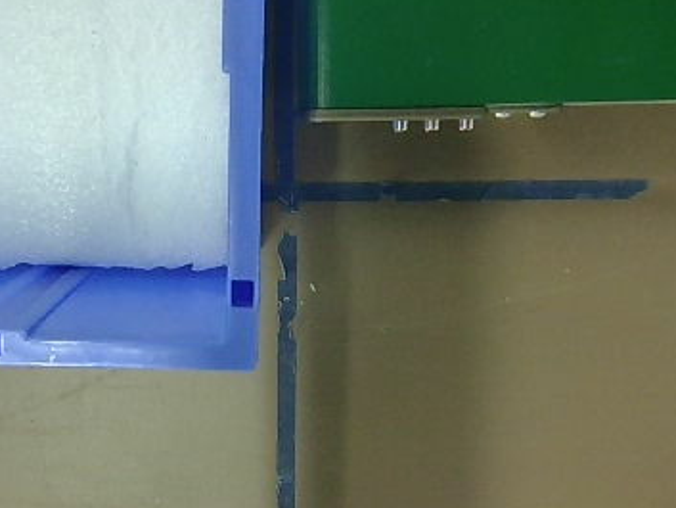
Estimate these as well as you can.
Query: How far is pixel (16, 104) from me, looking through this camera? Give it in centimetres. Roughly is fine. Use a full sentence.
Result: Pixel (16, 104) has a depth from the camera of 40 cm.
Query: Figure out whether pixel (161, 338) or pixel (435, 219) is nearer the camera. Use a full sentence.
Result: Looking at pixel (435, 219) and pixel (161, 338), the camera sits closer to pixel (161, 338).
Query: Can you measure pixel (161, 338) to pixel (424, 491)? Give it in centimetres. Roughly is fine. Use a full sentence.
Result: The distance of pixel (161, 338) from pixel (424, 491) is about 22 cm.
